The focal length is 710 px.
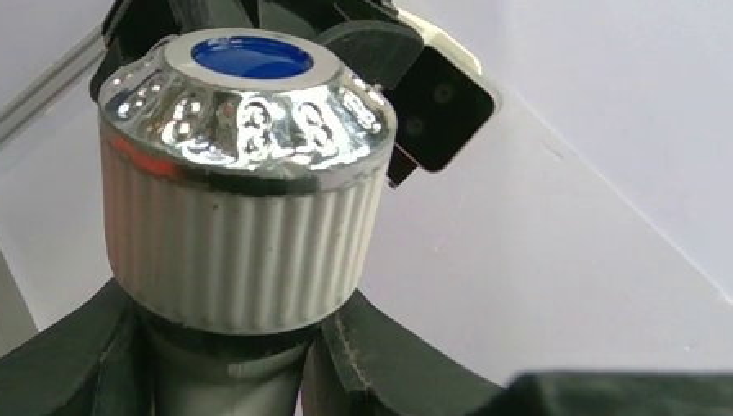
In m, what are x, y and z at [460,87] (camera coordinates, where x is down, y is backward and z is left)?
(-0.049, -0.295, -0.037)

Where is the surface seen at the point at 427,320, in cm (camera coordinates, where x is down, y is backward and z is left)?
(11.1, -73.1, -5.7)

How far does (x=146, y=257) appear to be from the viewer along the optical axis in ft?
0.30

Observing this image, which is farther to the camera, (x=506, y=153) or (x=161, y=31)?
(x=506, y=153)

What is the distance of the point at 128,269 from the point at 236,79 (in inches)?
1.19

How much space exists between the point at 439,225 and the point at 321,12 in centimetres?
53.1

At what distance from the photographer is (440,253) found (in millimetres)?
751

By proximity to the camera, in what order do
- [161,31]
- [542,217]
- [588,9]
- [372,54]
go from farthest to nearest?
1. [588,9]
2. [542,217]
3. [372,54]
4. [161,31]

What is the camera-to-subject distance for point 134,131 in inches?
3.27

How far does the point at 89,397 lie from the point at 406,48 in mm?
208

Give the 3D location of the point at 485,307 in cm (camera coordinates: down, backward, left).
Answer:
(9.6, -72.6, -11.2)

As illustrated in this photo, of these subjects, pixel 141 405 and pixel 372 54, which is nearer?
pixel 141 405

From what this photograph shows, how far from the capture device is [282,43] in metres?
0.10

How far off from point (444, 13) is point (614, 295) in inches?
13.90

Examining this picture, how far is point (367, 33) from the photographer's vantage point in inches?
9.44

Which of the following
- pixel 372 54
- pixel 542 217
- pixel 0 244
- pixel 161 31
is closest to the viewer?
pixel 161 31

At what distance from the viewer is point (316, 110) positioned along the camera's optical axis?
89mm

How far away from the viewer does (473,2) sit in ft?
2.70

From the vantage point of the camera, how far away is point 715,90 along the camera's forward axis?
0.75 meters

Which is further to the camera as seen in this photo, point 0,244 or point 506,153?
point 0,244

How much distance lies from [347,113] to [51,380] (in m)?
0.05

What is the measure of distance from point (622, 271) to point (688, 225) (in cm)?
7.3

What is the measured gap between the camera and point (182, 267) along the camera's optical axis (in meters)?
0.09
